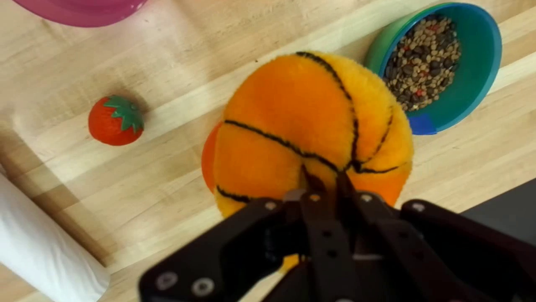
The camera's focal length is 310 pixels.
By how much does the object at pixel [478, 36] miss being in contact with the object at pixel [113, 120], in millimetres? 207 mm.
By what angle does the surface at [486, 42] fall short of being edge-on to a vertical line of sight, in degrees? 15°.
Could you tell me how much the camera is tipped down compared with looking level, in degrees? 61°.
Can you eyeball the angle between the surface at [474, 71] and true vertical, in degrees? 16°.
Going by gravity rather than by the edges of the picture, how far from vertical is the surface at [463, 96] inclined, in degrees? 17°.
